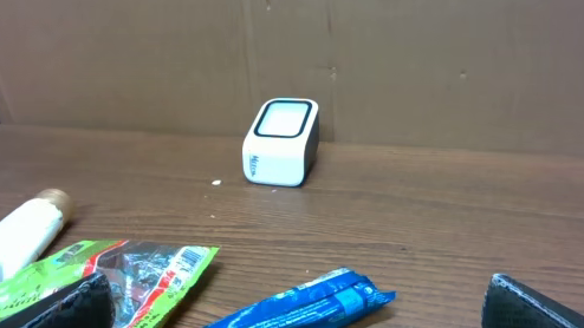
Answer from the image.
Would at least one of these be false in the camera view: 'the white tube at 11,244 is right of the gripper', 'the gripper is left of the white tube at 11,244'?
Yes.

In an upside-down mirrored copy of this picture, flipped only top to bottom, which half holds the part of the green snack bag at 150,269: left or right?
Left.

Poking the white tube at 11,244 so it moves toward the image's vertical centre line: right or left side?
Left.

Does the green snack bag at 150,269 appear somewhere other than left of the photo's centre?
No.

